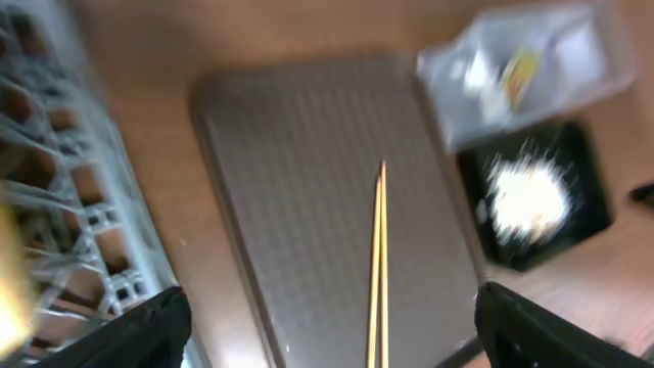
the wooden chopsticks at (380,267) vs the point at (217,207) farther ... The wooden chopsticks at (380,267).
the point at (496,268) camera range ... 462 mm.
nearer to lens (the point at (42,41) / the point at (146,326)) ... The point at (146,326).
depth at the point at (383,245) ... 404 mm.
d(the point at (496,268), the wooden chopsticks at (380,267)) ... 184 mm.
